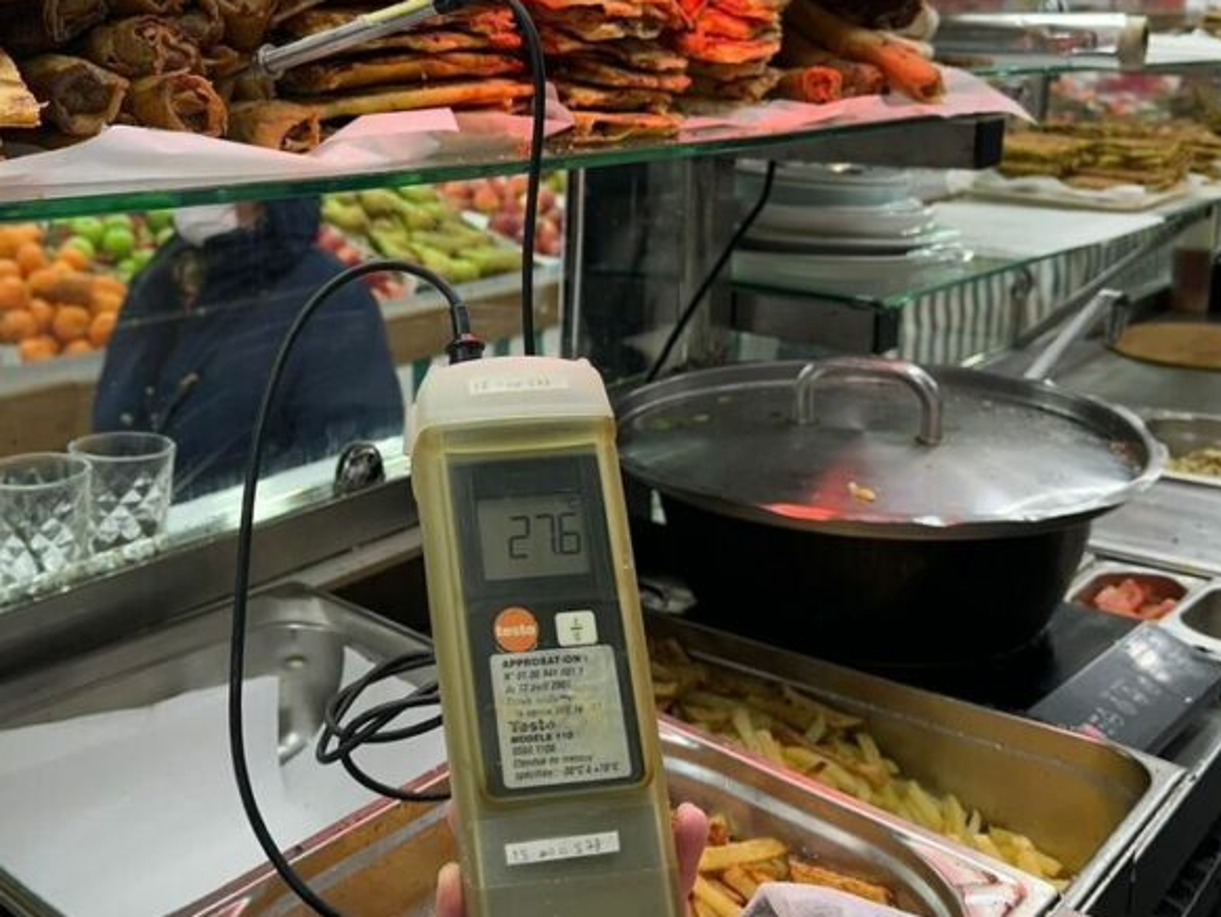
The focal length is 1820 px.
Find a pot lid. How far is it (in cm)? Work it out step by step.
Pixel: (886, 450)
Opposite edges: (619, 433), (1161, 462)
Size in the image = sqrt((1161 - 619)**2 + (462 - 433)**2) = 543 px
Real size ~ 34.5 cm
Distance from the camera = focal length * real size / size in the image = 1820 * 34.5 / 543 = 115.6 cm
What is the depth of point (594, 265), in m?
1.470
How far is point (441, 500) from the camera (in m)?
0.612
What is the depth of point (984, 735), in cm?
106.6
